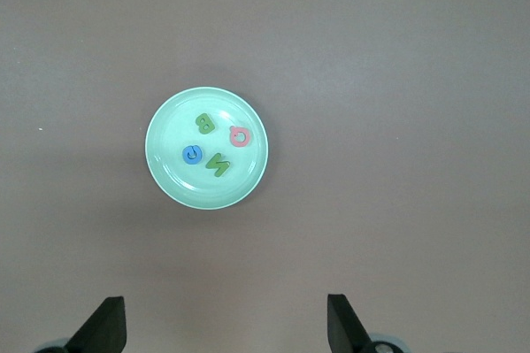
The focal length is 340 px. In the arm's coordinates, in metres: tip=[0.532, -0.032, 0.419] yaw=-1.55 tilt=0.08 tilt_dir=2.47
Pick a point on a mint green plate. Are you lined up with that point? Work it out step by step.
Mint green plate: pixel (206, 162)
Spot straight below the gripper: (252, 169)
Error right in the image ≈ -0.077 m
Error up in the image ≈ 0.011 m
Image right, in the arm's axes = (cos(yaw), sin(yaw)) = (cos(-1.55), sin(-1.55)) = (0.021, -1.000)
Image up, in the arm's axes = (-sin(yaw), cos(yaw)) = (1.000, 0.021)
Move = error right * image right + error up * image up = -0.077 * (0.021, -1.000) + 0.011 * (1.000, 0.021) = (0.009, 0.077) m
Target = tip + move = (0.532, -0.032) + (0.009, 0.077) = (0.541, 0.045) m
Length of the move = sqrt(0.009^2 + 0.077^2) = 0.078 m
Lined up (within 0.02 m)? 0.078 >= 0.02, so no
